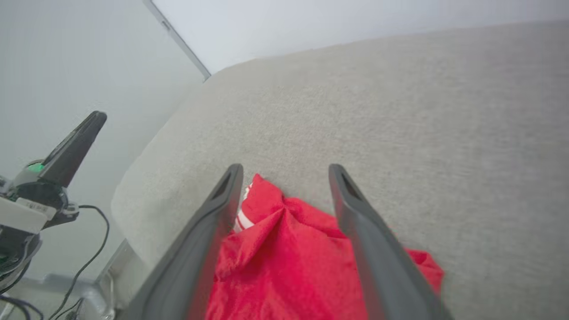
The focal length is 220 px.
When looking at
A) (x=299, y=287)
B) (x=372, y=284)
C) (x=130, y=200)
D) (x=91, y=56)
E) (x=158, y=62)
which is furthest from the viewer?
(x=158, y=62)

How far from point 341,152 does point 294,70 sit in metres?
0.249

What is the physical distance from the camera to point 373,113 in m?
0.262

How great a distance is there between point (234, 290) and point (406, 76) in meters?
0.314

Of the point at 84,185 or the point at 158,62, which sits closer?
the point at 84,185

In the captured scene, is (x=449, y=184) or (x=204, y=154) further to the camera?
(x=204, y=154)

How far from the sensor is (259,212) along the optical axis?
229 millimetres

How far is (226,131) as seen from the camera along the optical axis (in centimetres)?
39.1

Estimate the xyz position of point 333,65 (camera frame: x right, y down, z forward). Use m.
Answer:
(0.087, -0.163, 0.376)

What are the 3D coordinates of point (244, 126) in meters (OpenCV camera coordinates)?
(-0.066, -0.054, 0.371)

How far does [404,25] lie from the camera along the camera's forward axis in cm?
47.1

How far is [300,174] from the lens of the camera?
25.6 cm

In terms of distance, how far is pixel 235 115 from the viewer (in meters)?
0.409

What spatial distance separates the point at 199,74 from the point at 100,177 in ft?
2.045

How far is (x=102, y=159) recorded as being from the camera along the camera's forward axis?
84.4 centimetres

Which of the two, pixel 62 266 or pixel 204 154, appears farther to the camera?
pixel 62 266

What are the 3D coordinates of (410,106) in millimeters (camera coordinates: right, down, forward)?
(144, -60, 245)

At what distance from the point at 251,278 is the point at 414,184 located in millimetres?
165

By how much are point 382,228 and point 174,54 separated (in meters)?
1.145

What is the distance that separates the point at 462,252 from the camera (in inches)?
5.93

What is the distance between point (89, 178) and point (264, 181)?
93.3 cm

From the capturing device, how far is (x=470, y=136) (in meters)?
0.194

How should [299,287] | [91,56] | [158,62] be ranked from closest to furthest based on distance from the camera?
1. [299,287]
2. [91,56]
3. [158,62]
